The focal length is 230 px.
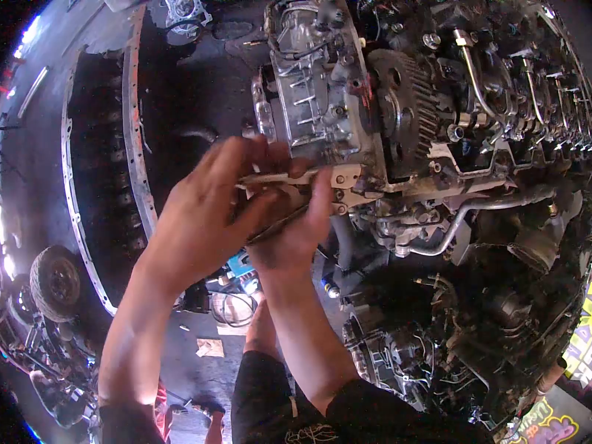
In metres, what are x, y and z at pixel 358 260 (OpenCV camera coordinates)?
(0.338, 0.208, 1.184)

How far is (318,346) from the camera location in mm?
257

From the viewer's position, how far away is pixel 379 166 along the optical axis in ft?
0.791

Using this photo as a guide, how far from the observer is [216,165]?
0.173m

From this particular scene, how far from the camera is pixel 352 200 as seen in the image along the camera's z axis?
24.4 centimetres

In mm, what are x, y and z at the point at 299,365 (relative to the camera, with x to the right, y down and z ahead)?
(2, 201, 273)

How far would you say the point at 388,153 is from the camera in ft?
0.791

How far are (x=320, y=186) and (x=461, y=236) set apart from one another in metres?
0.596

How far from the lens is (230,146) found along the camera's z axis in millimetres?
176

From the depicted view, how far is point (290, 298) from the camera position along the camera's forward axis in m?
0.250

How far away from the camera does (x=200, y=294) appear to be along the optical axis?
58.9 cm

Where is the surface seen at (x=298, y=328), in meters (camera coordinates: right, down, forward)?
(0.001, 0.132, 0.259)

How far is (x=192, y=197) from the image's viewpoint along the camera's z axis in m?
0.166

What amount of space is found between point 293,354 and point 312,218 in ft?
0.637

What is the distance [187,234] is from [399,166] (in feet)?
0.766
